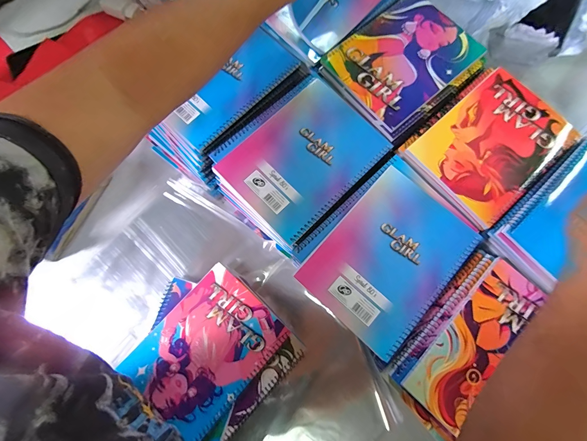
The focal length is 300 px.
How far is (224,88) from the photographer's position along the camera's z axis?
0.417m

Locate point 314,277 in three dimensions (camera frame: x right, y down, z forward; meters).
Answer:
(0.026, 0.069, 0.361)

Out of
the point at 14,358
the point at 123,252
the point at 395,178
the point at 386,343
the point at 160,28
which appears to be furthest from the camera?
the point at 123,252

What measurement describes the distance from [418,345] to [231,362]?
0.243 metres

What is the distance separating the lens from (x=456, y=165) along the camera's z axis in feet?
1.300

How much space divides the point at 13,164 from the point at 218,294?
0.297 metres

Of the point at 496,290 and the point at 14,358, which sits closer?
the point at 14,358

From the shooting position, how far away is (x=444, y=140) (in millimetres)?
405

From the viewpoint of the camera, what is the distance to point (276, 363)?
416 mm

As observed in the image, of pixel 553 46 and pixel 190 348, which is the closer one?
pixel 190 348

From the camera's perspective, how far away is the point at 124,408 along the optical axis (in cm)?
25.6

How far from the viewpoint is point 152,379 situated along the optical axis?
398 millimetres

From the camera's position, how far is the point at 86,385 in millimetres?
231

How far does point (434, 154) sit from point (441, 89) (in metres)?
0.100

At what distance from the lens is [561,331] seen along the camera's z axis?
22.4cm

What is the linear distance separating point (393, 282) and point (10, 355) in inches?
13.54

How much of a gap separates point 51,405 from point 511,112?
0.581m

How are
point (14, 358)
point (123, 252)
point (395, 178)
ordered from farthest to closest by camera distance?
point (123, 252)
point (395, 178)
point (14, 358)

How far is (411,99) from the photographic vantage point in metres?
0.414

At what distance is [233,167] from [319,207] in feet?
0.413

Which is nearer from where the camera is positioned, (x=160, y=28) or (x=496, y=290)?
(x=160, y=28)

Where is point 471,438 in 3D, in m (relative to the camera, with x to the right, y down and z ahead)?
(0.138, 0.169, 0.230)

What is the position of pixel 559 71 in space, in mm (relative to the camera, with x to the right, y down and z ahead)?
(491, -274, 548)
